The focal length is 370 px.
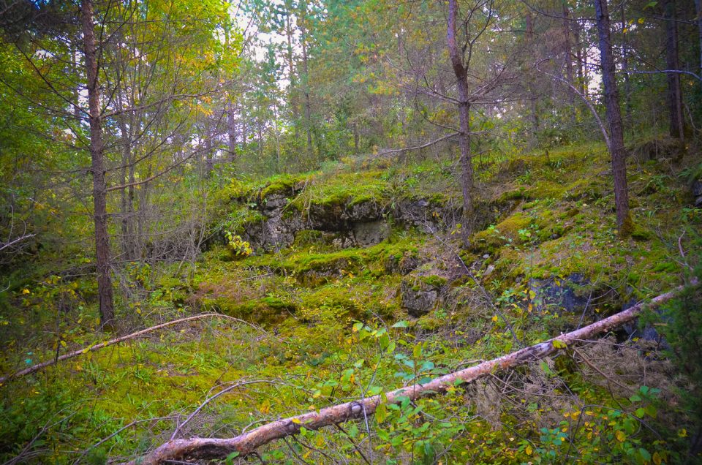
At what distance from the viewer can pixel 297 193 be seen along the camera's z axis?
11352 millimetres

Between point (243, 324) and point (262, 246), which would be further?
point (262, 246)

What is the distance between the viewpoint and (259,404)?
4.26 m

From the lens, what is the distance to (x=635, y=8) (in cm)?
815

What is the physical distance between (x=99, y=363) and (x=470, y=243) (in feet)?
21.0

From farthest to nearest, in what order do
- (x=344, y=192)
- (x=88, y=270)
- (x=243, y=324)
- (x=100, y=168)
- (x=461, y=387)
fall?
(x=344, y=192) → (x=88, y=270) → (x=243, y=324) → (x=100, y=168) → (x=461, y=387)

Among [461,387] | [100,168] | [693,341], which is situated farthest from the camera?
[100,168]

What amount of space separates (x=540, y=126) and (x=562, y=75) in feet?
4.70

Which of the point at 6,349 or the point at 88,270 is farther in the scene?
the point at 88,270

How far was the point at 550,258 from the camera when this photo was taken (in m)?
5.64

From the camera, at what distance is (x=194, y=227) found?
10.6 meters

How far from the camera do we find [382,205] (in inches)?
389

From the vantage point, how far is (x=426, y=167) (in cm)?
977

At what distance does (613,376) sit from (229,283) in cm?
826

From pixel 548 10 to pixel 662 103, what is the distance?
4358 mm

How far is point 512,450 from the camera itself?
3078mm

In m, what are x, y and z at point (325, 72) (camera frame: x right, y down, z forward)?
(-1.15, -7.29, 16.80)

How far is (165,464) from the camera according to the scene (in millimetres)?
2605

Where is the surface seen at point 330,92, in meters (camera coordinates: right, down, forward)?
(-0.84, -5.85, 15.38)

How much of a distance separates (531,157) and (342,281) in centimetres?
556

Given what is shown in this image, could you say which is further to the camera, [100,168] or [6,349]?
[100,168]

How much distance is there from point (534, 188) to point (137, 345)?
26.5 feet

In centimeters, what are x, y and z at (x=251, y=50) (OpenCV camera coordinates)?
(-411, -754, 1527)
